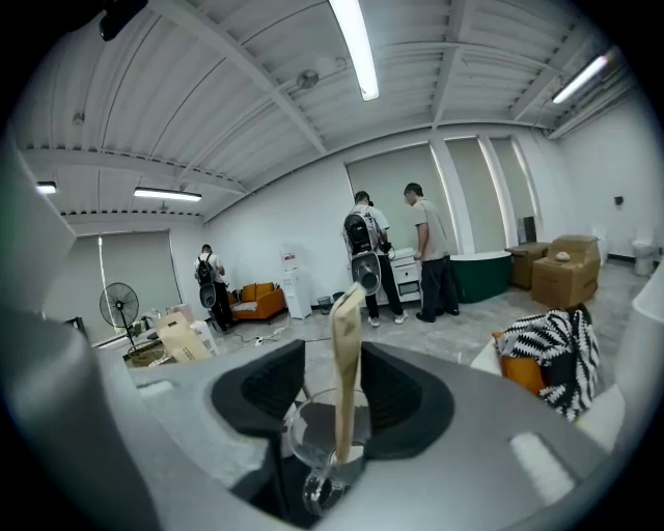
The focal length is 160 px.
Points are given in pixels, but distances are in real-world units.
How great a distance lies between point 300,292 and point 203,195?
3155mm

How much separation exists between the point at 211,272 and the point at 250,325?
1.230 metres

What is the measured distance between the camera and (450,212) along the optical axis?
221.6 cm

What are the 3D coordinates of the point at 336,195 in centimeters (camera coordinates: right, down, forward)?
(6.8, -125.7, 268.7)

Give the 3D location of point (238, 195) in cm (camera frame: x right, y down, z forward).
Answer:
(-220.1, -162.1, 314.8)

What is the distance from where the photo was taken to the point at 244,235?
336.1 cm

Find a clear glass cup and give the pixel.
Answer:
(311, 441)

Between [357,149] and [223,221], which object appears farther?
[223,221]

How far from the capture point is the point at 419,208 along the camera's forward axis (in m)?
1.456

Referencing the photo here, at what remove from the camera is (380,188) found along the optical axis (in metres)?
2.531

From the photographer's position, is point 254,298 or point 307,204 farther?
point 254,298

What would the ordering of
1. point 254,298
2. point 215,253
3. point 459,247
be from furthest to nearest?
point 215,253 → point 254,298 → point 459,247

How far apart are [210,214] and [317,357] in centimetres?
451.5

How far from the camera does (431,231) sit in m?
1.453

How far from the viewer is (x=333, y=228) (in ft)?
9.058

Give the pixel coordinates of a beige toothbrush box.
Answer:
[343, 353]

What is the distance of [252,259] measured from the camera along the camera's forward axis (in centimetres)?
335.4

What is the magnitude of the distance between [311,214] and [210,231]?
325.9 centimetres

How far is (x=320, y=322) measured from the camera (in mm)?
2423
